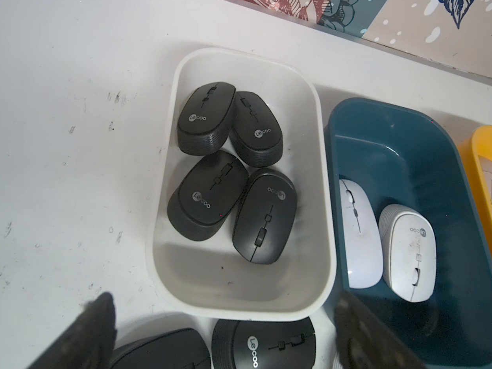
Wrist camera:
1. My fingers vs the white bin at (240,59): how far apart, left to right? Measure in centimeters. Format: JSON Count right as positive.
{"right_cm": 2.0}
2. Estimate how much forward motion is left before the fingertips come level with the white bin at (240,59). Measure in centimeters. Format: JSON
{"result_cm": 25.8}
